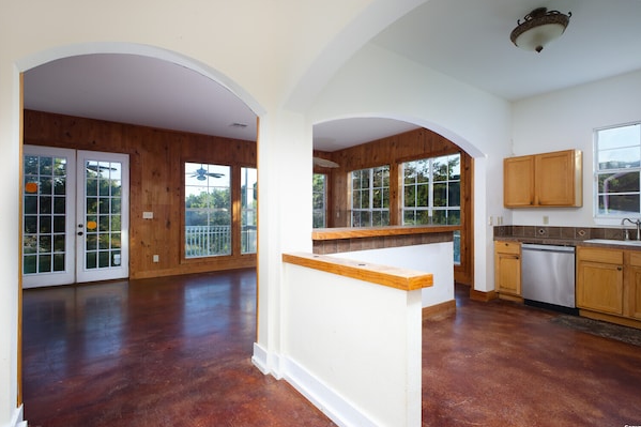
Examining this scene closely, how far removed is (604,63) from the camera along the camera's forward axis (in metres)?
3.46

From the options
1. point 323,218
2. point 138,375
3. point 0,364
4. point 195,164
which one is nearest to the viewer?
point 0,364

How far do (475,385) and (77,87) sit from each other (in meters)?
5.16

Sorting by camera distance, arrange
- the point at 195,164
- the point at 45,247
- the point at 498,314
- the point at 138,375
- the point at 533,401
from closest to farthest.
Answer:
the point at 533,401 < the point at 138,375 < the point at 498,314 < the point at 45,247 < the point at 195,164

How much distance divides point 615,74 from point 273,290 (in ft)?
15.2

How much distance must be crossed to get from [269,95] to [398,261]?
2.05 metres

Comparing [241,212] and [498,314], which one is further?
[241,212]

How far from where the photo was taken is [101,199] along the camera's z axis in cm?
543

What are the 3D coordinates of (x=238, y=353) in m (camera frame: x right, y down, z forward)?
(-0.70, 1.19, 2.77)

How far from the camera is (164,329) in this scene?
3.31 metres

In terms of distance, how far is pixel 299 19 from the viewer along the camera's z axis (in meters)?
2.17

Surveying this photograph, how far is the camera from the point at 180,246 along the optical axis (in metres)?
6.06

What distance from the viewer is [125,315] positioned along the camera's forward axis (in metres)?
3.73

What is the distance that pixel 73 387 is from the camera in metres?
2.24

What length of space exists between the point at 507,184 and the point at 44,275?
6.98 m

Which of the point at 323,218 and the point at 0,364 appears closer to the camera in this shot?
the point at 0,364

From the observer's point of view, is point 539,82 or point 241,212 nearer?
point 539,82

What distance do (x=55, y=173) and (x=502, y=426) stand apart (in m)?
6.32

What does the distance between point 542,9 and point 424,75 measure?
1.18 meters

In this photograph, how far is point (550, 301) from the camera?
152 inches

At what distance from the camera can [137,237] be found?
18.6 ft

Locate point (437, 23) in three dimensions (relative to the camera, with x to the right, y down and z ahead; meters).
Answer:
(0.99, -1.61, 2.70)

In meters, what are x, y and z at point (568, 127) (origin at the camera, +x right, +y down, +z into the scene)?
(3.27, -1.13, 4.18)
